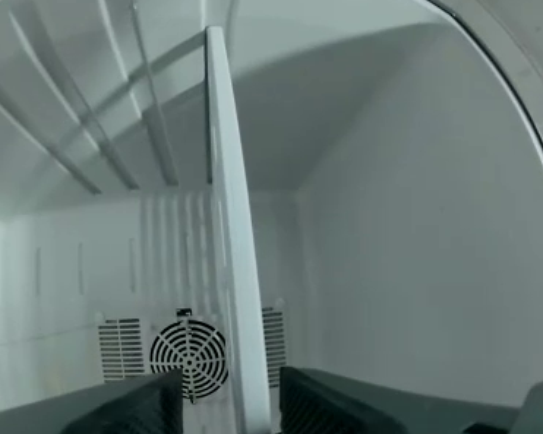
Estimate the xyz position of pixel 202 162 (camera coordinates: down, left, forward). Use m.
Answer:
(-0.048, 0.058, 0.187)

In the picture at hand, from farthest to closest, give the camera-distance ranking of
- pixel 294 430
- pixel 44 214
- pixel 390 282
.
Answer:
pixel 44 214 > pixel 390 282 > pixel 294 430

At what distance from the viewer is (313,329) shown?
219mm

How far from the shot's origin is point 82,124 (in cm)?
11.3

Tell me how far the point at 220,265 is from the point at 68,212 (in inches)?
7.32

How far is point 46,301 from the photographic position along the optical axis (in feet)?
0.514

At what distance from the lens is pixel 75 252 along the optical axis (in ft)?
0.593

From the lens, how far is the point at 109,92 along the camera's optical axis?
3.98 inches

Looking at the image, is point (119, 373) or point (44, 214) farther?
point (44, 214)

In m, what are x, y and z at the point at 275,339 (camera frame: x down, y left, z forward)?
(0.125, -0.008, 0.207)

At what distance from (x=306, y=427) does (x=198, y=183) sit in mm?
211

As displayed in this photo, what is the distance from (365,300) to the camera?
0.142m

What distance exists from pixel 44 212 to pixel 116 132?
0.169 m

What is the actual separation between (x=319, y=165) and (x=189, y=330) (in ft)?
0.675

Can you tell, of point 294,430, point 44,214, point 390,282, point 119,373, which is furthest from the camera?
point 44,214

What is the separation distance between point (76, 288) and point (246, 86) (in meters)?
0.245

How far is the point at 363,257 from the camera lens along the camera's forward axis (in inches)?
5.82

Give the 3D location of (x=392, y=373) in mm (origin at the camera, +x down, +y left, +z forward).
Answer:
(95, -83, 116)

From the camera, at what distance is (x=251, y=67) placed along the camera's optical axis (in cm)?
11.3

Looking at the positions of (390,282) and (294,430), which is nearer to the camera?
(294,430)

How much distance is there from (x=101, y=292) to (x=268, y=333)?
0.182 m

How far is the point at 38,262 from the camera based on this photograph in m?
0.165
